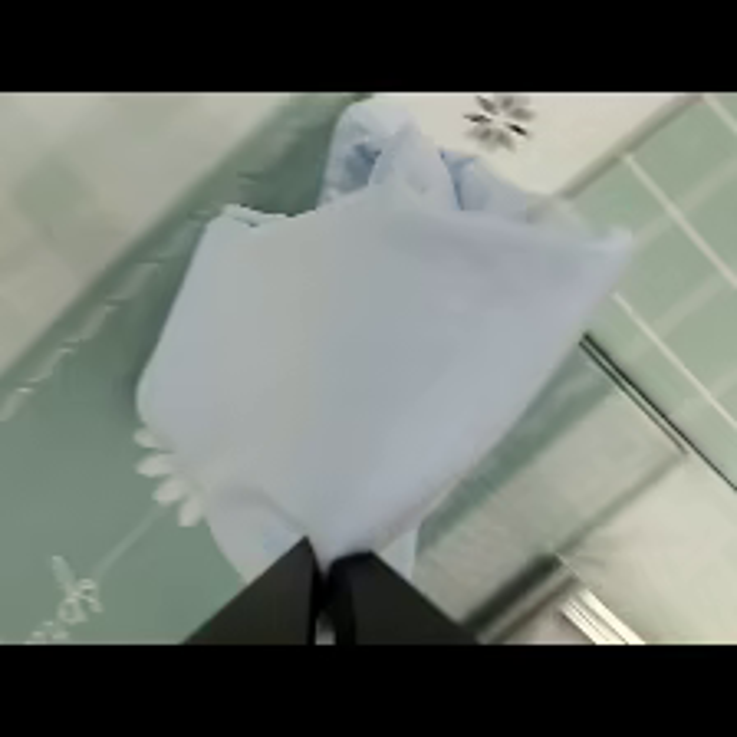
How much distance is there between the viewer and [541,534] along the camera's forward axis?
17.47 inches

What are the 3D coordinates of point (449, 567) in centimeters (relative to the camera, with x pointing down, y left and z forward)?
(9.3, -7.6, 44.6)

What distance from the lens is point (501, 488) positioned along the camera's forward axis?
1.460 feet

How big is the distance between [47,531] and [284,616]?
1.191 ft

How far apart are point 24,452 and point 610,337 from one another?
35.5 cm

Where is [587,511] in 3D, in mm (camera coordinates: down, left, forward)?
(59, -156, 441)

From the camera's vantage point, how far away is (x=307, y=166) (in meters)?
0.431

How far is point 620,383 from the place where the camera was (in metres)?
0.436

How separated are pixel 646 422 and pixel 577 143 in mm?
165

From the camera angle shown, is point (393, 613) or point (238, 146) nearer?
point (393, 613)

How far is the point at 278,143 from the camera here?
43.6cm

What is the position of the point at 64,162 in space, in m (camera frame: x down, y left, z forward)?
(-0.151, 0.156, 0.461)

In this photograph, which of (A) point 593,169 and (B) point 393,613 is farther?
(A) point 593,169

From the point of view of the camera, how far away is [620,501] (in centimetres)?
43.9

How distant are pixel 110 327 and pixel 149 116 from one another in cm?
13.0

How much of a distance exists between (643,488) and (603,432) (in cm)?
3.9

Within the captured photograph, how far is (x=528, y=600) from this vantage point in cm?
44.2

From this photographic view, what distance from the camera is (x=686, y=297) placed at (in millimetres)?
429

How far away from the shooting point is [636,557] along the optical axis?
1.442 ft

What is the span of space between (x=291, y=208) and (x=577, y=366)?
0.188m
